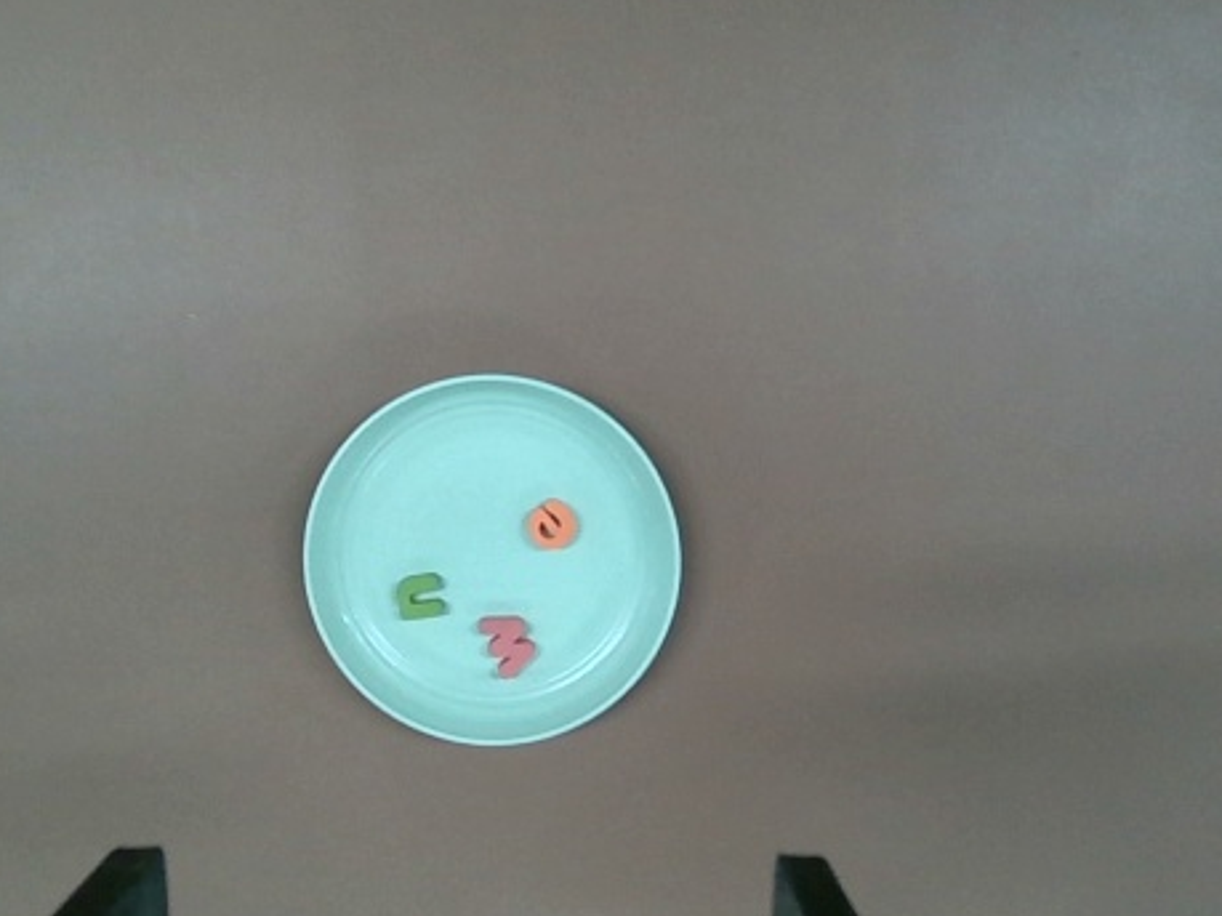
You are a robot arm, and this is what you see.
The estimated width of the mint-green plate seen at x=429, y=491 is 199mm.
